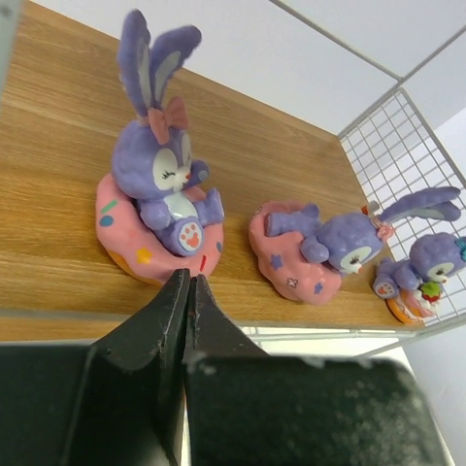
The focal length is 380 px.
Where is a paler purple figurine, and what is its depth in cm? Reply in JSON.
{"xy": [441, 254], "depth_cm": 23.0}
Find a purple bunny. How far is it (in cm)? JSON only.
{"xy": [153, 167], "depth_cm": 13.8}
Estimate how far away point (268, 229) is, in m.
0.196
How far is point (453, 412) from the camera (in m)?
0.677
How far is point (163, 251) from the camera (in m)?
0.150
